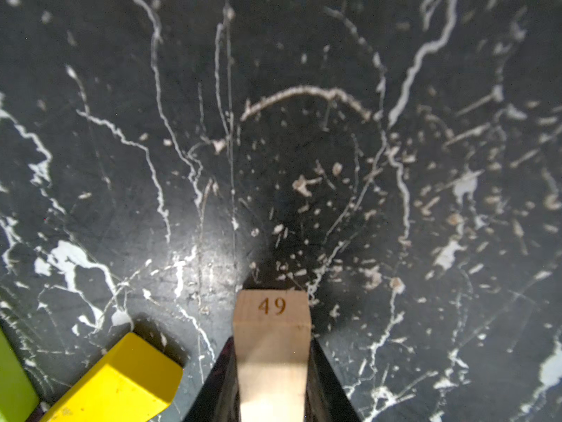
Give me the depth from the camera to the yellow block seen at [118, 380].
Roughly 3.3 in.
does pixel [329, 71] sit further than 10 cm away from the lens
no
